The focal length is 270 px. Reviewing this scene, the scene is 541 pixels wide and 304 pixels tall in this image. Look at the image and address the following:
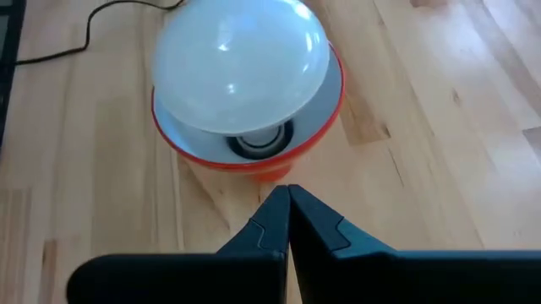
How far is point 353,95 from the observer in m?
0.319

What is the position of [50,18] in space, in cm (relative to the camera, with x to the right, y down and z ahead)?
(-30.6, -18.9, 38.1)

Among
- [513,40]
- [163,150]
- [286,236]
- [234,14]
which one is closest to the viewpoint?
[286,236]

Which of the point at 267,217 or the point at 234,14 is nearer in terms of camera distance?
the point at 267,217

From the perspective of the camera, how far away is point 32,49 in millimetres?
362

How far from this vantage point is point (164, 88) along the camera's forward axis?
0.136 m

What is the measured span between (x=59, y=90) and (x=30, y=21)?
137mm

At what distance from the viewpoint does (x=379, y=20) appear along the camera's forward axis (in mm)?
358

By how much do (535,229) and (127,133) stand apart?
430mm

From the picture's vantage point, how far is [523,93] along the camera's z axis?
12.26 inches

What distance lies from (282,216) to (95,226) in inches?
10.81

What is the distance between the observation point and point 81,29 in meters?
0.372

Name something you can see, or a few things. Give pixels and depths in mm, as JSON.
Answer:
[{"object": "white round lightbulb", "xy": [241, 59], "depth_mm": 132}]

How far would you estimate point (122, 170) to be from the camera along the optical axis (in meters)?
0.297

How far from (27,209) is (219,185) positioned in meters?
0.203

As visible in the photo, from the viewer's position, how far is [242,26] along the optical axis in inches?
5.43

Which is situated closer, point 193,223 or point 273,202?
point 273,202

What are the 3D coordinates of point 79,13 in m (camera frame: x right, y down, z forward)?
(-0.266, -0.197, 0.383)
